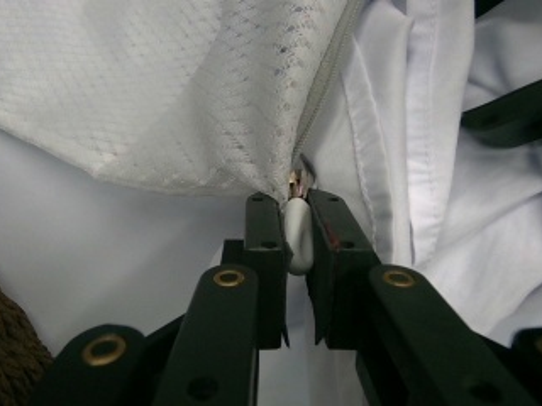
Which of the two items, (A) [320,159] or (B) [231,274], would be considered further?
(A) [320,159]

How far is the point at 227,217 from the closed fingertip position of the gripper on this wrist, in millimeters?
69

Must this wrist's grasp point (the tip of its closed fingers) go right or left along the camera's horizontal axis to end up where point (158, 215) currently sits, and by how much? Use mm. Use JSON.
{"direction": "left", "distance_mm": 59}

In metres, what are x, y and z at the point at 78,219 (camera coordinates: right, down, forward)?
(-0.091, 0.008, 0.169)

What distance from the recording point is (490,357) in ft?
0.166

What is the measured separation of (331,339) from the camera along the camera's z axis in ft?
0.246

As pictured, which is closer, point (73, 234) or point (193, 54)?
point (73, 234)

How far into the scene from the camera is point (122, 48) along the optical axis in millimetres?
199

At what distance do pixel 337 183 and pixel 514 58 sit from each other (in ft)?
0.330

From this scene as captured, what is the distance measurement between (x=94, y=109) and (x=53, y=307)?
0.099 metres

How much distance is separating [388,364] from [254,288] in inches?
1.05

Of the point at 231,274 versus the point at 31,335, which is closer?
the point at 231,274

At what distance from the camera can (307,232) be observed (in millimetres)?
93

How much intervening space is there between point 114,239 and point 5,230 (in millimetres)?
50

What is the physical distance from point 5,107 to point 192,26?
0.105m

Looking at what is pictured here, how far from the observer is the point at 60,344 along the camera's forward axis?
0.150m

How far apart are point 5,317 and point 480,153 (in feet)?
0.651

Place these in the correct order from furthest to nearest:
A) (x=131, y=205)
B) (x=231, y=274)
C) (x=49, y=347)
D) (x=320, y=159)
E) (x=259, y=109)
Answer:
1. (x=131, y=205)
2. (x=49, y=347)
3. (x=320, y=159)
4. (x=259, y=109)
5. (x=231, y=274)

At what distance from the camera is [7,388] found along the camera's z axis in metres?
0.104

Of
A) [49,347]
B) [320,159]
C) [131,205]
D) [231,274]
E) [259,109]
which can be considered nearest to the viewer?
[231,274]

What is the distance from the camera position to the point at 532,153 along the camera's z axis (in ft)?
0.510

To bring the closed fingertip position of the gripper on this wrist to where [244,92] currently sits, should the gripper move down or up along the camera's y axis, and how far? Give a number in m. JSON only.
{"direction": "up", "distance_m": 0.040}

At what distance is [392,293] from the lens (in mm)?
64

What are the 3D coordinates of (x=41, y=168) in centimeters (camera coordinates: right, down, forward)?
(-11.3, -1.7, 17.6)

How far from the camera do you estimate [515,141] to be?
0.138m

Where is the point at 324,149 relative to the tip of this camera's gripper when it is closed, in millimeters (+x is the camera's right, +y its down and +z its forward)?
(14, -26, 16)

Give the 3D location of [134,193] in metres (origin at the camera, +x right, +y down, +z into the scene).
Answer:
(-0.067, -0.005, 0.177)
